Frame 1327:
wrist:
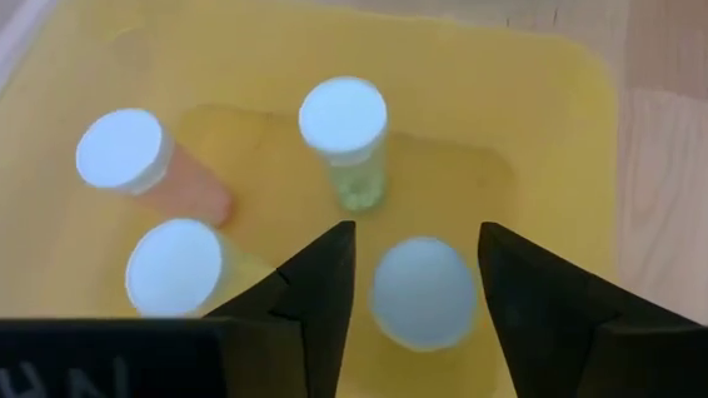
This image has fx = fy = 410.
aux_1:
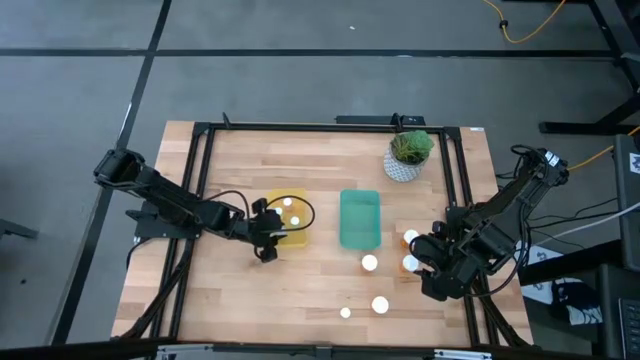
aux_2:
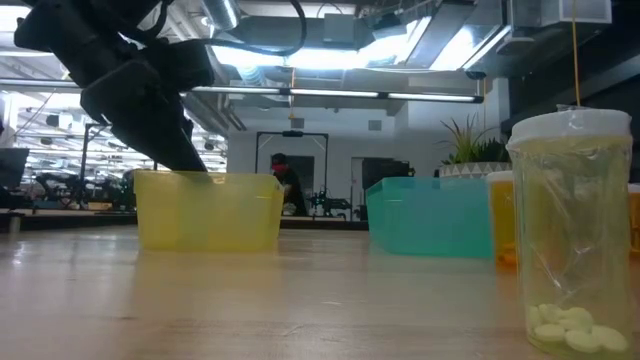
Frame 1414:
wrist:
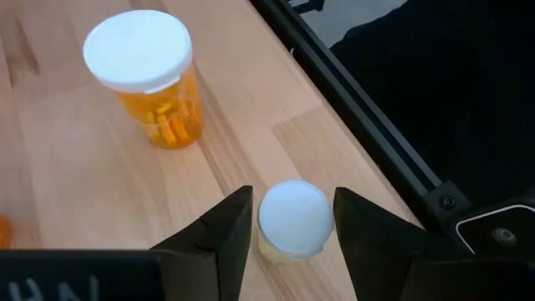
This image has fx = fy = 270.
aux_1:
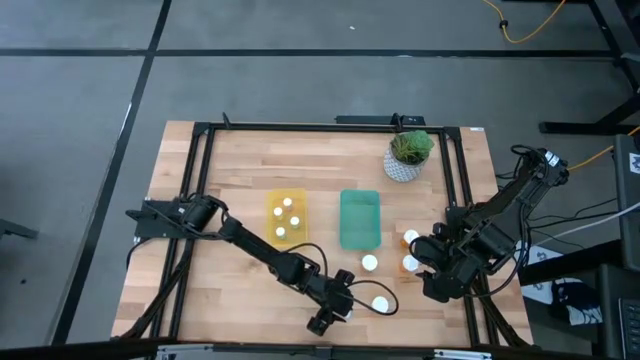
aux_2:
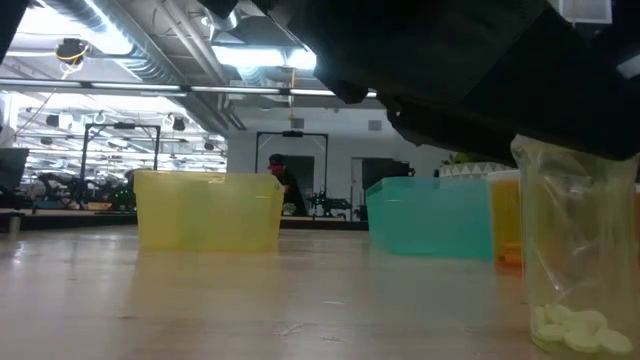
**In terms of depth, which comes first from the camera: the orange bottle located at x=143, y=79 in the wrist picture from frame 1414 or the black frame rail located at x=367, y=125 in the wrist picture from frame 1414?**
The orange bottle.

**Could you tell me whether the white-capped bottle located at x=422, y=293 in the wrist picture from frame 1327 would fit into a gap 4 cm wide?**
Yes.

